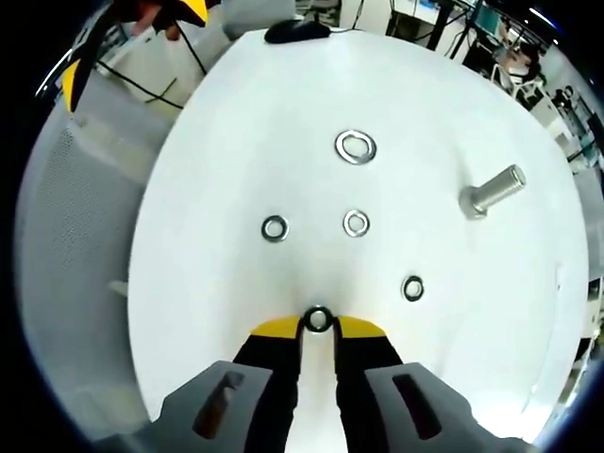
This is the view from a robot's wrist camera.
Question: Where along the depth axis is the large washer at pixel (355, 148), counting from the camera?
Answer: Looks like 15.0 centimetres.

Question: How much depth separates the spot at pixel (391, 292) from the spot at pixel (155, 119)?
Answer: 3.7 centimetres more distance.

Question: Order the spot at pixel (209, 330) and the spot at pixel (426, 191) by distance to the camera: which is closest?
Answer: The spot at pixel (209, 330) is nearer.

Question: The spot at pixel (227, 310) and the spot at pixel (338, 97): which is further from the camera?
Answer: The farther one is the spot at pixel (338, 97).

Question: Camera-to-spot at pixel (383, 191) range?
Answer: Close to 14.1 centimetres.

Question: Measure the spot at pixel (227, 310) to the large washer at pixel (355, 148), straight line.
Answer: The distance is about 15.6 centimetres.

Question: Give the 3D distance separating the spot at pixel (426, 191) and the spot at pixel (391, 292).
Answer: 8.6 centimetres or so.

